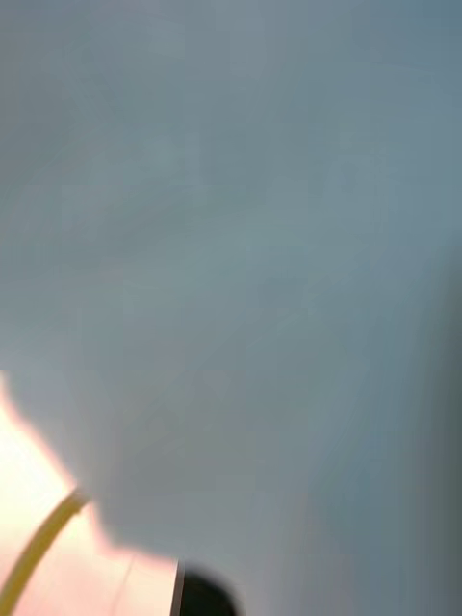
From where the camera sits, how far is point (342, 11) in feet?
0.848
